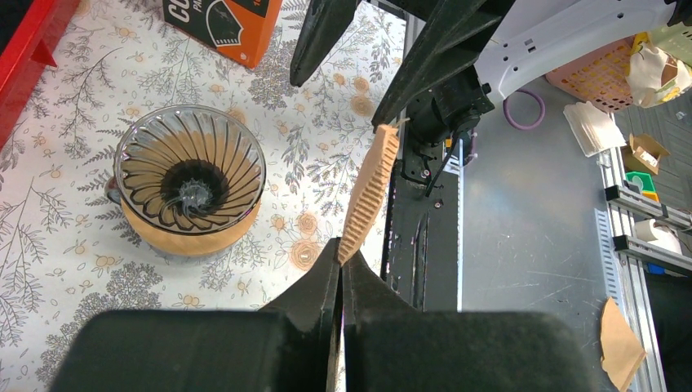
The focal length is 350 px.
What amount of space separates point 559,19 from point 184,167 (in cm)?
44.5

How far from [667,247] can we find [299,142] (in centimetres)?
82.9

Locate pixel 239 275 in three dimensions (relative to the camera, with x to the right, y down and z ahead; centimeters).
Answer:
(-12.8, 9.0, 41.4)

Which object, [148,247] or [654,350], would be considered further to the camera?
[654,350]

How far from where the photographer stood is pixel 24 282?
1.101 feet

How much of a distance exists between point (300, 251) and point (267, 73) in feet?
0.872

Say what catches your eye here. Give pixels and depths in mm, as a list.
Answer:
- orange box (222,24): 451 mm
- filter (369,190): 112 mm

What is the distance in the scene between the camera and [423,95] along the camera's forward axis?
0.589 m

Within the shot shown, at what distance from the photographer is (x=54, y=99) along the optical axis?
39.6 centimetres

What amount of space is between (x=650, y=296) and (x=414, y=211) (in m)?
0.590

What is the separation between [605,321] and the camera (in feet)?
2.040

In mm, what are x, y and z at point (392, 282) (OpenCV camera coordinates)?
(62, 114, 488)

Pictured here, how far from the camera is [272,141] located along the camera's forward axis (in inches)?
19.11

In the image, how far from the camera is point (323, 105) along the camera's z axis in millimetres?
537

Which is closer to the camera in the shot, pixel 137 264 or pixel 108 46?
pixel 137 264

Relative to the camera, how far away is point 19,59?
327 mm

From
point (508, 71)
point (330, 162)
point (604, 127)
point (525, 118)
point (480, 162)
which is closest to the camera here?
point (508, 71)

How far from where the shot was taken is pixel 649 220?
74.7 centimetres
